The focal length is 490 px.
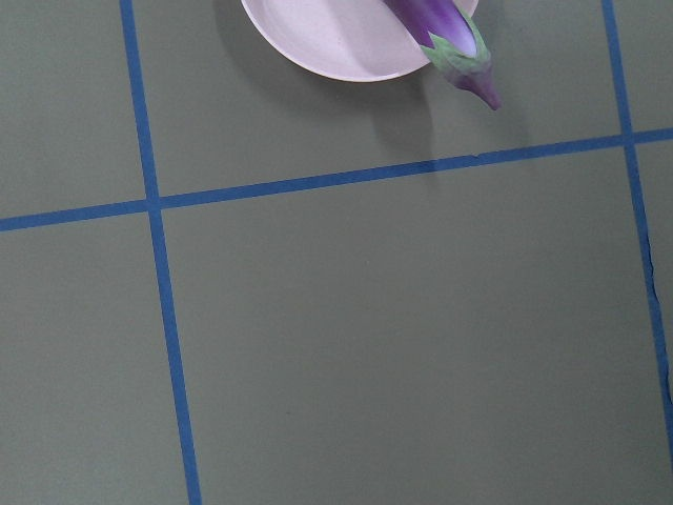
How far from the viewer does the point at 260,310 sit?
0.402m

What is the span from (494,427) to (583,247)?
0.558 feet

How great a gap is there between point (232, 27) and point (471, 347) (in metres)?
0.332

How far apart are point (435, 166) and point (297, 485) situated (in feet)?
0.947

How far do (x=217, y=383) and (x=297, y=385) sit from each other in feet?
0.214

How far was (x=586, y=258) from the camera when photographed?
1.366 feet

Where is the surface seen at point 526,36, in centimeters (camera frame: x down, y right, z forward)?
(-18.6, 16.2, 41.5)

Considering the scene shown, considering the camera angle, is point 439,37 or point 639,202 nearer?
point 439,37

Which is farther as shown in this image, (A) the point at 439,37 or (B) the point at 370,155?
(B) the point at 370,155

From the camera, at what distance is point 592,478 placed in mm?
415

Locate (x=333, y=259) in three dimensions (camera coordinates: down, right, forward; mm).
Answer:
(4, -2, 405)

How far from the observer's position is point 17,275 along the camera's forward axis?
1.284ft

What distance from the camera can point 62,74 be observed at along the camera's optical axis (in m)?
0.395

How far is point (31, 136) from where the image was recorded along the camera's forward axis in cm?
39.3

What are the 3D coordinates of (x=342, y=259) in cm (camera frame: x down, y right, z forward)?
(0.4, 0.5, 40.6)

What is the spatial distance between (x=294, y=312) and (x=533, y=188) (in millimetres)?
227

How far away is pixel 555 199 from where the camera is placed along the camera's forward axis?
1.362 ft

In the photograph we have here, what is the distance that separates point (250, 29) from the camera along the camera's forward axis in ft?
1.321

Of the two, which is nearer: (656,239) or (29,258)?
(29,258)

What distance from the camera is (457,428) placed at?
0.410 meters
